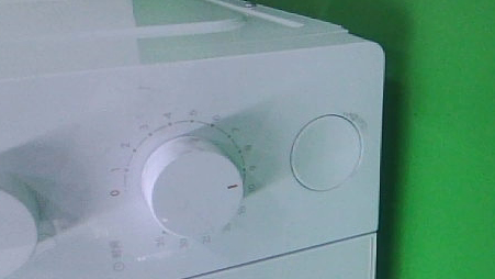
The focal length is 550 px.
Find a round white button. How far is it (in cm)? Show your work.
Location: (325, 157)
Endpoints: (299, 179), (352, 125)
Size in pixels = sqrt((352 - 299)^2 + (179 - 125)^2) = 76 px
Real size ≈ 3.2 cm
Depth = focal length * real size / size in pixels = 550 * 3.2 / 76 = 23.2 cm
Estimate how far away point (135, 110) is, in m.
0.200
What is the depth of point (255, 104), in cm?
21.4
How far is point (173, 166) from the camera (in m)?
0.199
